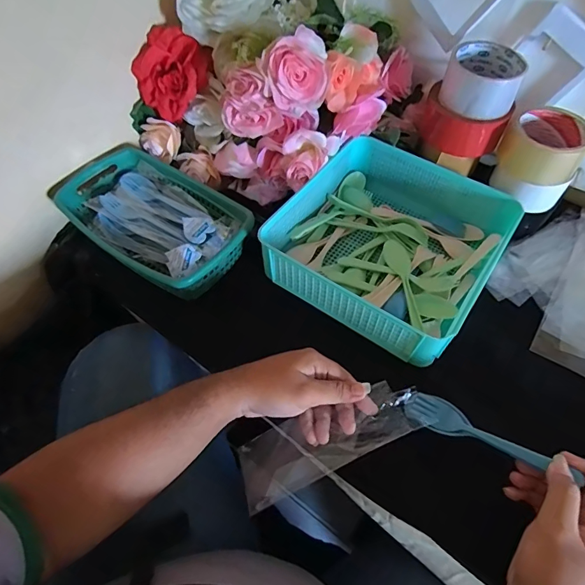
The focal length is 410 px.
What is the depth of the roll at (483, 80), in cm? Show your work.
Opposite edges: (495, 43), (468, 118)
True size ≈ 9.9 cm
Size in the image = sqrt((495 - 468)^2 + (118 - 43)^2) = 80 px
Distance = focal length * true size / size in the image = 410 * 9.9 / 80 = 50.7 cm
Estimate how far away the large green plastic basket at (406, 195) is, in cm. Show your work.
Opposite edges: (286, 201), (473, 306)
True size ≈ 28.2 cm
Size in the image = sqrt((473 - 286)^2 + (306 - 201)^2) = 214 px
Distance = focal length * true size / size in the image = 410 * 28.2 / 214 = 54.0 cm
